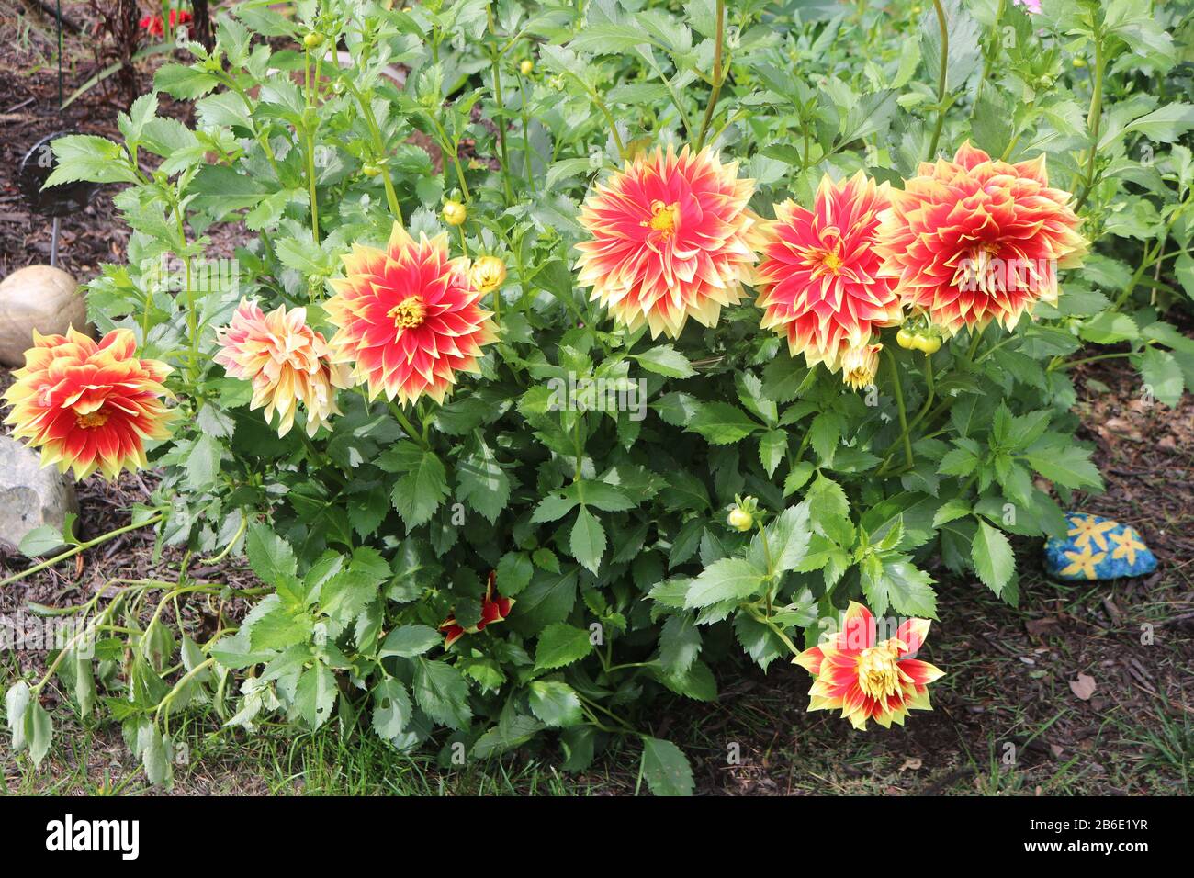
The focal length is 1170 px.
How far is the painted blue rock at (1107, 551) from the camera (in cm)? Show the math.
Edges: (1045, 555), (1155, 556)
Real span ~ 27.1 cm
Apparent span = sqrt((1155 - 1045)**2 + (556 - 555)**2) = 110 px
Depth = focal length * real span / apparent span = 1170 * 27.1 / 110 = 288.2 cm
